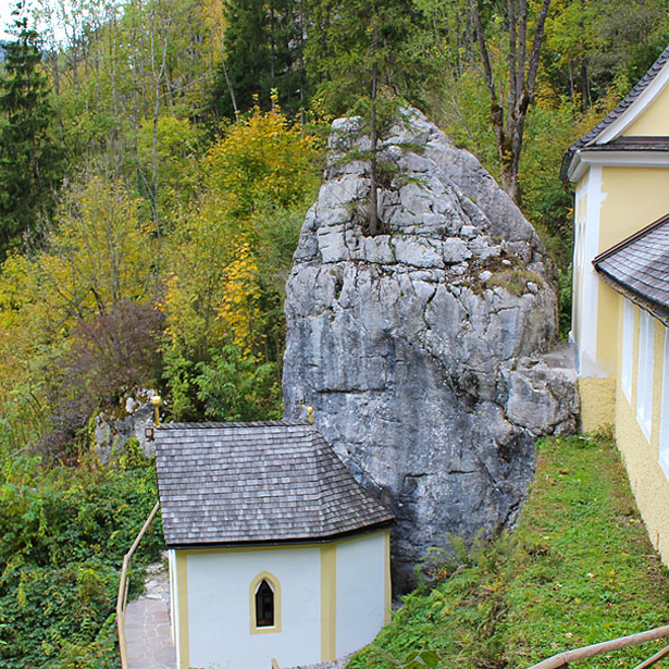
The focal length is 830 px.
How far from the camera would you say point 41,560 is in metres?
18.0

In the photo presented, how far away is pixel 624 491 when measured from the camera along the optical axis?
37.7ft

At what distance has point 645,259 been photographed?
10620mm

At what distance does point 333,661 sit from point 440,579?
2481 mm

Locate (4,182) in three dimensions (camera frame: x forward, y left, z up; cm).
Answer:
(3553, 1422, 656)

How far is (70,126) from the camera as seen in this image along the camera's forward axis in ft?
129

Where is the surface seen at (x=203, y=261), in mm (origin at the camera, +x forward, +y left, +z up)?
(24304, 3842, 2140)

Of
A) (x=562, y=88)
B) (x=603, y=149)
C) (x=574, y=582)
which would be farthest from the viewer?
(x=562, y=88)

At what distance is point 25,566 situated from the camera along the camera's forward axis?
17389 mm

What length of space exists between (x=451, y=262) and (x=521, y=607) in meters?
9.24

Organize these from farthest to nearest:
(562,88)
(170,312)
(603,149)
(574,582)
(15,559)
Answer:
(562,88)
(170,312)
(15,559)
(603,149)
(574,582)

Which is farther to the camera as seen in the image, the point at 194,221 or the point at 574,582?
the point at 194,221

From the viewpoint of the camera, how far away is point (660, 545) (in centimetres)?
886

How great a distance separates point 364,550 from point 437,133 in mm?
8773

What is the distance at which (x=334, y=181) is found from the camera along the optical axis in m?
17.7

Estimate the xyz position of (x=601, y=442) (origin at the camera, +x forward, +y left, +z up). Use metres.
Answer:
(14.27, -4.58, -1.86)

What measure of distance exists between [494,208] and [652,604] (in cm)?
1088

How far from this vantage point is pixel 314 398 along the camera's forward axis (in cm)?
1766

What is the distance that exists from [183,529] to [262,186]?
49.9 feet

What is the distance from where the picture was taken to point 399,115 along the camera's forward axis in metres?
17.1

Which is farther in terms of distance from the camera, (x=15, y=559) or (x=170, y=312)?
(x=170, y=312)

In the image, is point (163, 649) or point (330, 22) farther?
point (330, 22)

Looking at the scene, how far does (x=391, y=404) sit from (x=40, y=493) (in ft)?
26.8
